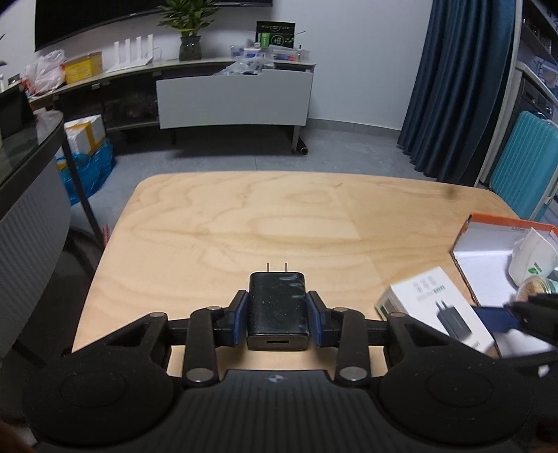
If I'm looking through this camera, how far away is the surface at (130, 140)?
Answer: 114.9 centimeters
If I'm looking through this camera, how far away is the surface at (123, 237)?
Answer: 19.9 centimeters
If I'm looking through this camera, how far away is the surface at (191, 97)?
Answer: 82.1 centimeters
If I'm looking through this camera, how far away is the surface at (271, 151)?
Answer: 117.4 centimeters
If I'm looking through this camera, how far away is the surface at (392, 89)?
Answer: 128.3 centimeters
